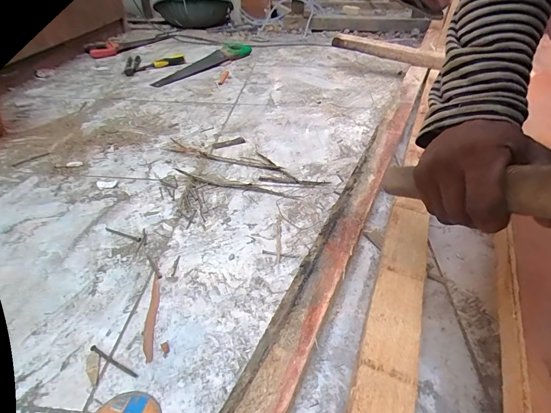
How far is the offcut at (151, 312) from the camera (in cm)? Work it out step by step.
Edges: (156, 273), (146, 362)
Real size across the view: about 10.9 cm
Apparent size = sqrt((156 - 146)^2 + (362 - 273)^2) = 90 px
Focal length: about 320 px
Distance = focal length * real size / apparent size = 320 * 10.9 / 90 = 38.8 cm
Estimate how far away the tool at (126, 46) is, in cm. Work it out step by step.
Edges: (84, 51), (171, 37)
Real size across the view: about 31.2 cm
Apparent size = sqrt((171 - 84)^2 + (51 - 37)^2) = 88 px
Distance = focal length * real size / apparent size = 320 * 31.2 / 88 = 113.5 cm
